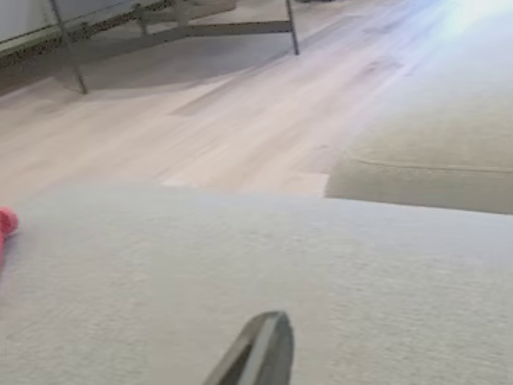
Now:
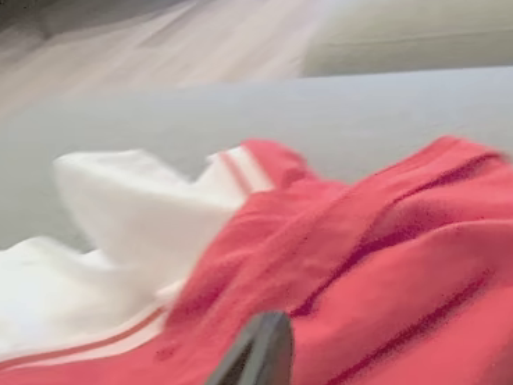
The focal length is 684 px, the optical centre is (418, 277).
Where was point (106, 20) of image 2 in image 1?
[143, 83]
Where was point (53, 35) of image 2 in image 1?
[90, 91]
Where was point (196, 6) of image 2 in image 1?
[232, 81]
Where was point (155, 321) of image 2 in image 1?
out of view
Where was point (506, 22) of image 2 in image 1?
out of view
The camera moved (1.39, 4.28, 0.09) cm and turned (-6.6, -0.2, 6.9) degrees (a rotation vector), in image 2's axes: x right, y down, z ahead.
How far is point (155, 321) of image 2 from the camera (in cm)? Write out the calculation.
Match in image 1: out of view, so can't triangulate
Depth by eye ≈ 27.9 cm
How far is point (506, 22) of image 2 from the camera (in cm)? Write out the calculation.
Match in image 1: out of view, so can't triangulate
Depth by eye ≈ 62.0 cm
